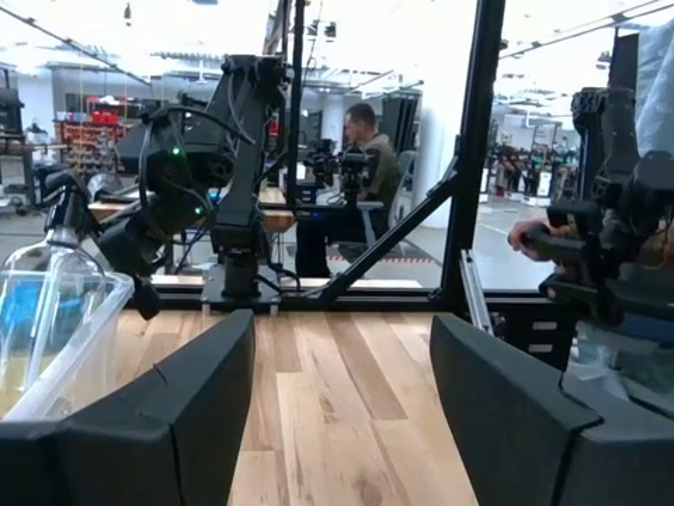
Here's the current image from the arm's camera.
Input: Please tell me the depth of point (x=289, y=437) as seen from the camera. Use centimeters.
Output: 45.0 centimeters from the camera.
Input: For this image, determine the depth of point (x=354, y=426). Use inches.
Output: Estimated at 18.9 inches.
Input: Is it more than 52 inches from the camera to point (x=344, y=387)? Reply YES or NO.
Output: NO.
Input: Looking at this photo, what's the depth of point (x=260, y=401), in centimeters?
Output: Roughly 51.2 centimeters.
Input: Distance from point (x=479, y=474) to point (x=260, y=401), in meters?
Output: Somewhere around 0.460 meters.
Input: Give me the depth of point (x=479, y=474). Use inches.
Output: The camera is 3.4 inches from point (x=479, y=474).
